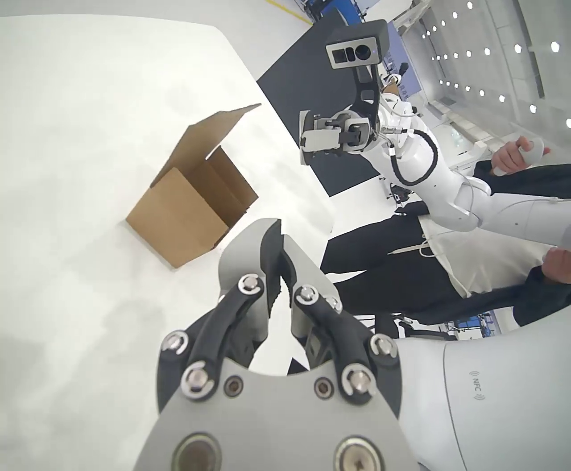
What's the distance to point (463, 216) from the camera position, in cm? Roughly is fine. 44 centimetres
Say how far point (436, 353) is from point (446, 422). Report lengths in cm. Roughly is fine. 10 centimetres
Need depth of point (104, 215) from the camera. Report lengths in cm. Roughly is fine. 22 centimetres
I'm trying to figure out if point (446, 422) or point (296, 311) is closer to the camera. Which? point (296, 311)
